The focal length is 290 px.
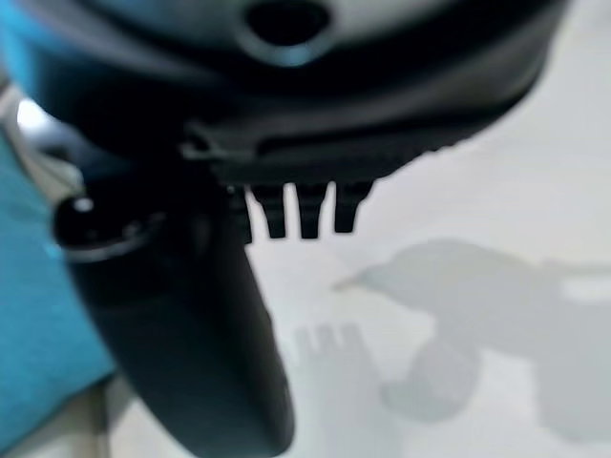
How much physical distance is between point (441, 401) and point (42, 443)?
0.418 m

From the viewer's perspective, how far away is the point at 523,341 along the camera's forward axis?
0.197 m

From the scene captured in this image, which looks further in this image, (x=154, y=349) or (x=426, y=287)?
(x=426, y=287)

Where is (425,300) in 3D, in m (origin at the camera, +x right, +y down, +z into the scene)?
(0.101, 0.051, 0.241)

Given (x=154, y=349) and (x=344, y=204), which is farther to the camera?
(x=344, y=204)

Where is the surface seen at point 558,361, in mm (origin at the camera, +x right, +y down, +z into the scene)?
(163, 79, 183)

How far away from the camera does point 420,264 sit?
257 millimetres

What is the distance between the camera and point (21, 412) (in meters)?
0.287

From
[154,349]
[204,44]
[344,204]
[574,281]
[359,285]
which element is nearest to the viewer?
[204,44]

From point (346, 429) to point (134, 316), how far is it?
0.226m

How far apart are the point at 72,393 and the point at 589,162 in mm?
538

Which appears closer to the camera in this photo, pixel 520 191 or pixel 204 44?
pixel 204 44

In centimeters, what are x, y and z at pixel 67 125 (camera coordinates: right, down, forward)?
(-4.1, -2.0, 5.0)

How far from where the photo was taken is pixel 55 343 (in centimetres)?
30.4

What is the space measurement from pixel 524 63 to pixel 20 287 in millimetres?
428

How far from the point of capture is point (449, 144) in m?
0.062

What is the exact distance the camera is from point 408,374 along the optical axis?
0.223m

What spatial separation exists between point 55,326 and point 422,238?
0.389 metres

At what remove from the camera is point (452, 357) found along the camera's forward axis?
213 mm

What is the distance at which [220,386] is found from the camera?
76mm

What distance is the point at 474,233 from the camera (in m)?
0.244

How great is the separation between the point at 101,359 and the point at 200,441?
0.315 metres

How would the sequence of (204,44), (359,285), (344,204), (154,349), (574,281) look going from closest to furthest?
(204,44), (154,349), (344,204), (574,281), (359,285)
